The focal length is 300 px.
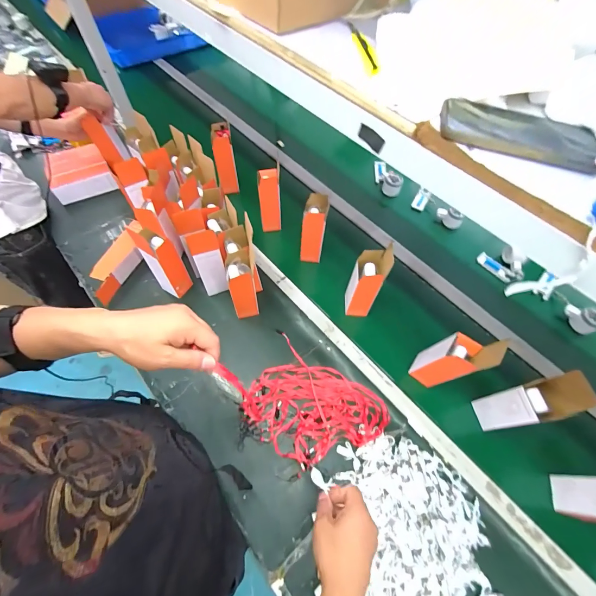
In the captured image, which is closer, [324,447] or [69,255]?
[324,447]

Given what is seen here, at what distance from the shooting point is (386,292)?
86.9cm

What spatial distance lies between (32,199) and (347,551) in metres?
1.154

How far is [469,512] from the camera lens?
0.604 m

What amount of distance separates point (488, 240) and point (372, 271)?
1.577 ft

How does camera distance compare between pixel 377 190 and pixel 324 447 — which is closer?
pixel 324 447

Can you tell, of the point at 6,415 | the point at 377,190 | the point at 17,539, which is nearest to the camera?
the point at 17,539

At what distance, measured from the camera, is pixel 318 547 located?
38.0 cm

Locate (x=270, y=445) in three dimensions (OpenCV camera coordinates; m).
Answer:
(-0.060, 0.322, 0.657)

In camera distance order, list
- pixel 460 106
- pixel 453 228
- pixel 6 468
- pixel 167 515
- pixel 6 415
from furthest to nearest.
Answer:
pixel 453 228, pixel 460 106, pixel 167 515, pixel 6 415, pixel 6 468

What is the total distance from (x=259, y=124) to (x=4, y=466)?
1.790m

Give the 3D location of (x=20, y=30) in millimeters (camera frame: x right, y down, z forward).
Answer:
(-1406, -1359, 1534)

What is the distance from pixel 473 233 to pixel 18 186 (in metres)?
1.335

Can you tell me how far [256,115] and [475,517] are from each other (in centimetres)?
189.0

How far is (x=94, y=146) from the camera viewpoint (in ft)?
3.310

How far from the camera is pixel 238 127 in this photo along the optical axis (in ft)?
4.246

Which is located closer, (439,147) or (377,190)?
(439,147)

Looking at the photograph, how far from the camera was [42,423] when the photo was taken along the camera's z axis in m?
0.273

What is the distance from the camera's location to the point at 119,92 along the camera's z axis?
107.2 cm

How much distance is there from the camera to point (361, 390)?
717 millimetres

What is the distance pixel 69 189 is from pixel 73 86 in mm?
307

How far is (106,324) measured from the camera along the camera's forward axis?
342mm

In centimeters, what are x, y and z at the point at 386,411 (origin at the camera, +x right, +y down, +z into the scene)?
(20.2, 25.9, 69.2)
